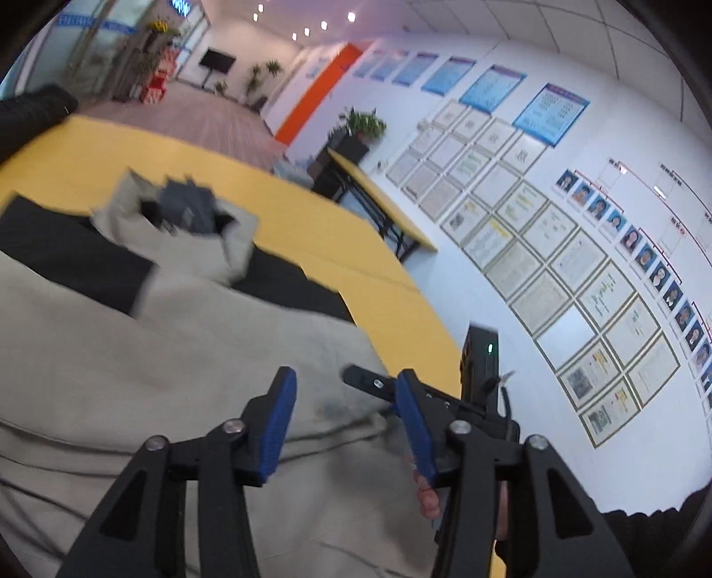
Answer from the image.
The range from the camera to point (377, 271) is 0.715 meters.
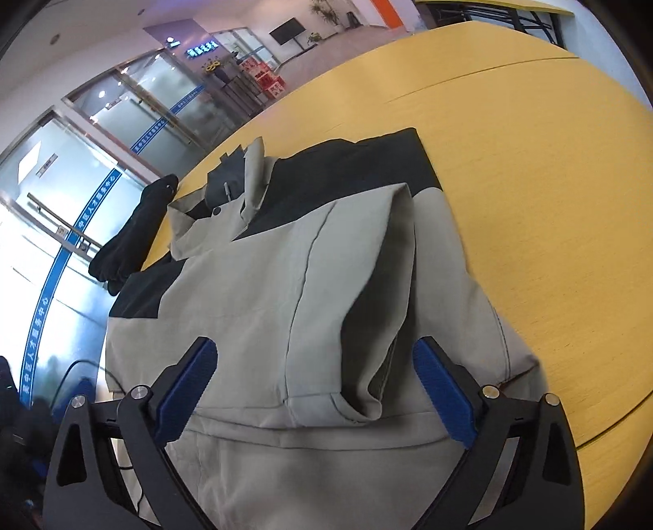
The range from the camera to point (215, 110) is 3.243 meters.
